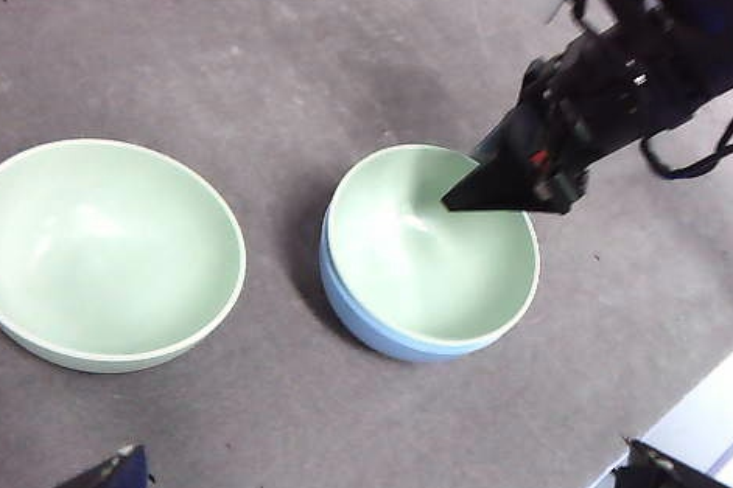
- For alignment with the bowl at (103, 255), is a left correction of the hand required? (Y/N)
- Y
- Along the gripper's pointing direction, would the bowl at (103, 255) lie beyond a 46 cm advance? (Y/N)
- N
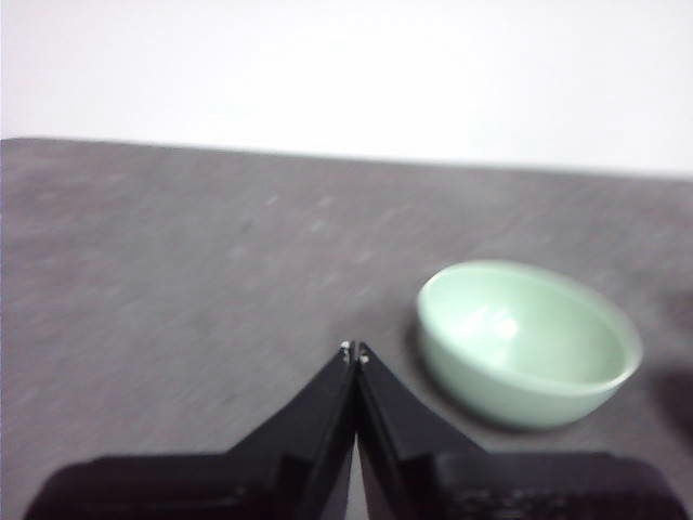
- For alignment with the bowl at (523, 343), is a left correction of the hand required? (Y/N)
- N
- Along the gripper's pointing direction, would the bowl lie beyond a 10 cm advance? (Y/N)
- Y
